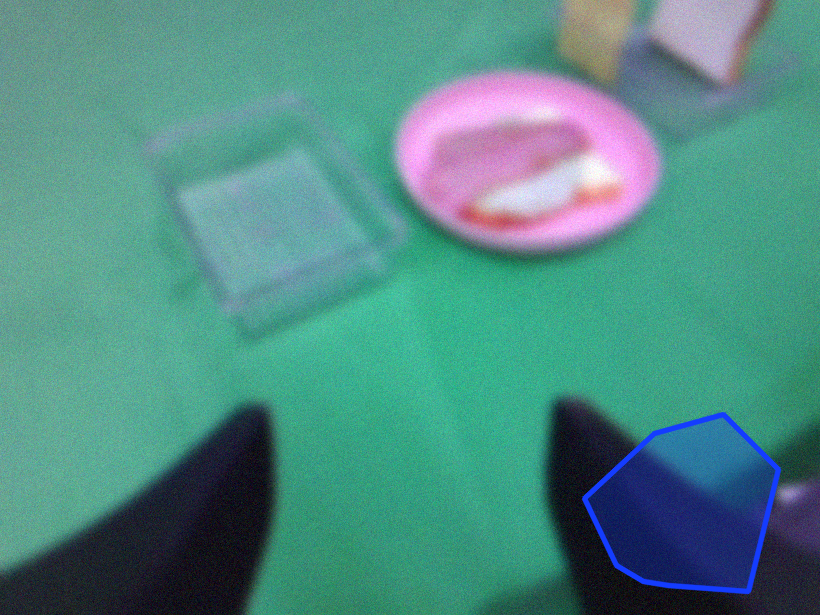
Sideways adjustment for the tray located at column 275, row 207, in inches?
Approximately 4.0 in left.
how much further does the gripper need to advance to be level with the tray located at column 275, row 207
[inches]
Estimated 15.8 in.
